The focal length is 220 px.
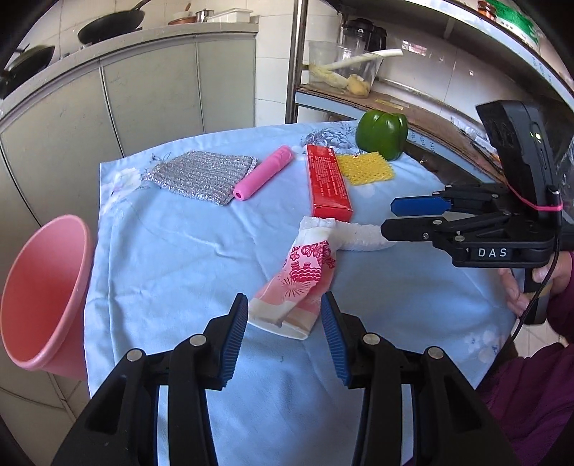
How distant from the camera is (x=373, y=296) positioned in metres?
0.176

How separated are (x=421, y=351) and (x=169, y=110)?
3.197 feet

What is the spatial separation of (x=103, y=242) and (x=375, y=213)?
0.317 m

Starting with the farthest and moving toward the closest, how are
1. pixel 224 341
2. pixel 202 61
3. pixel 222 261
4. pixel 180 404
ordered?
pixel 202 61 → pixel 222 261 → pixel 224 341 → pixel 180 404

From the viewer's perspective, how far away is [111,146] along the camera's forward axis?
525 mm

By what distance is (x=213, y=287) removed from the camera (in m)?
0.174

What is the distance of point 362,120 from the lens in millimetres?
316

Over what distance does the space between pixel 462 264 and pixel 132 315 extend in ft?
0.809

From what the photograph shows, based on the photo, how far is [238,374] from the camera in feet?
0.425

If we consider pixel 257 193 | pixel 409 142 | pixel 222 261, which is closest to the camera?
pixel 222 261

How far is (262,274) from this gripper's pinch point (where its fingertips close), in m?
0.059

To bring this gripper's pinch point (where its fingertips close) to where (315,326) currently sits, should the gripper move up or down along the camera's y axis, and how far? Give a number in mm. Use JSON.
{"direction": "down", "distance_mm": 28}

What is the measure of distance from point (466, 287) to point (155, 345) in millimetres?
306

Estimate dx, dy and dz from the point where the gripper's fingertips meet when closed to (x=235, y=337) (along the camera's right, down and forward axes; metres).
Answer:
(-0.022, 0.008, -0.039)

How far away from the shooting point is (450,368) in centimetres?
5.2

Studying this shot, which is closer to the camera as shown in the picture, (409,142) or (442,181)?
(409,142)

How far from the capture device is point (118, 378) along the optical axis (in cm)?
4.9

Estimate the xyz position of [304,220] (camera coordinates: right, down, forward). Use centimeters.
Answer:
(1.8, -2.1, 20.3)

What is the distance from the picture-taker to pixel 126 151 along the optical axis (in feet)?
1.943

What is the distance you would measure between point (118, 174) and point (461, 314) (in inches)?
18.98

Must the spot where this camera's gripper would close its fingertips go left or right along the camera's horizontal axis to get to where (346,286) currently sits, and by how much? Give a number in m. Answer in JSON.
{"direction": "right", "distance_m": 0.052}

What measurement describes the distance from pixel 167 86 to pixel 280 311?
0.888 metres

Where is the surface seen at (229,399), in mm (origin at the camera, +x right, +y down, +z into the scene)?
(-37, 105, 117)

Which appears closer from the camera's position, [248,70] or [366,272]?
[366,272]

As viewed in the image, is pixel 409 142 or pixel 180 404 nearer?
pixel 180 404

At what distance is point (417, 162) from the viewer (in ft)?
1.086

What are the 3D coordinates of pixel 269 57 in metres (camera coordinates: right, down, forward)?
(-0.075, -0.923, 0.812)
